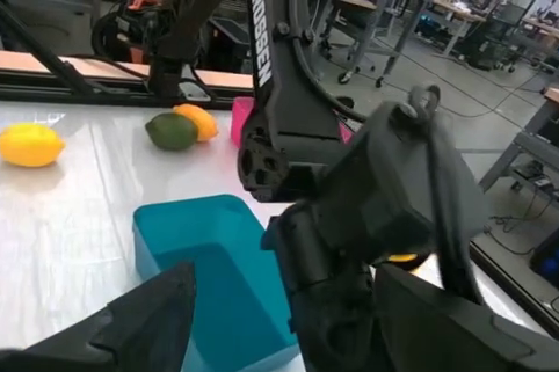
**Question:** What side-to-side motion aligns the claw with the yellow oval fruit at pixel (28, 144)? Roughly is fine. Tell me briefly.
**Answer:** Maybe 0.28m left.

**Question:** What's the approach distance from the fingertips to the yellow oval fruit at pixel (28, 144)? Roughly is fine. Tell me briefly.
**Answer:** Around 0.34m to go.

